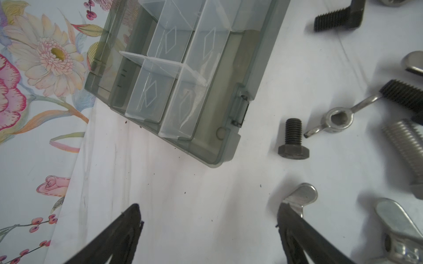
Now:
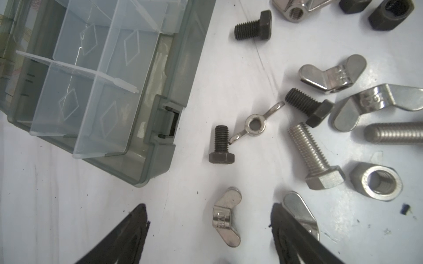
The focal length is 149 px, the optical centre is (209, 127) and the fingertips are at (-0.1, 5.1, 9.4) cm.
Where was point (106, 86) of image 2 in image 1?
[184, 78]
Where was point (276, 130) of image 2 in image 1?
[363, 128]
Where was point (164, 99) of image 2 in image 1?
[242, 88]
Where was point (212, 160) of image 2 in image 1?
[284, 152]
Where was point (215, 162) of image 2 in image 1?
[287, 155]
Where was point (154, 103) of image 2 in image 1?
[227, 93]
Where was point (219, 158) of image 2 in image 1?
[294, 151]
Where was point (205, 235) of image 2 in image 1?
[266, 230]
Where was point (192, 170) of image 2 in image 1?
[256, 162]
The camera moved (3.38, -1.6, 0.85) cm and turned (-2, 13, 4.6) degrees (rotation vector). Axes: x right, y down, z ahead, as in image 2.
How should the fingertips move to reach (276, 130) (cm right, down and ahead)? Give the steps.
Same point in image 1: (363, 128)
Lens distortion: small
Corrected for the turn = (363, 128) rotated by (2, -13, -4.6) degrees = (305, 114)
Disparity in x = 305 - 276 = 29 px
Pixels from centre = 305 - 209 = 96 px
Depth = (focal length · move right - pixels from centre · move ahead) / disparity = (149 · 3.38 - 96 · 0.85) / 29 = (503.62 - 81.6) / 29 = 422.02 / 29 = 14.6 cm
Right of the camera = (x - centre x) · depth / focal length = (276 - 209) · 14.6 / 149 = 6.6 cm
Down from the camera = (y - centre y) · depth / focal length = (130 - 127) · 14.6 / 149 = 0.3 cm
Offset = (right, down, depth) - fingertips = (6.6, 0.3, 14.6) - (-0.1, 5.1, 9.4) = (6.7, -4.8, 5.2) cm
Between the fingers? no
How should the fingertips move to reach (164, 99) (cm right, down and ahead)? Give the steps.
Same point in image 1: (242, 88)
Lens distortion: small
Corrected for the turn = (242, 88) rotated by (2, -13, -4.6) degrees = (204, 82)
Disparity in x = 204 - 164 = 40 px
Pixels from centre = 204 - 209 = -5 px
Depth = (focal length · move right - pixels from centre · move ahead) / disparity = (149 · 3.38 - (-5) · 0.85) / 40 = (503.62 - (-4.25)) / 40 = 507.87 / 40 = 12.7 cm
Right of the camera ≈ -3.8 cm
Down from the camera ≈ -2.2 cm
Offset = (right, down, depth) - fingertips = (-3.8, -2.2, 12.7) - (-0.1, 5.1, 9.4) = (-3.7, -7.3, 3.3) cm
Between the fingers? no
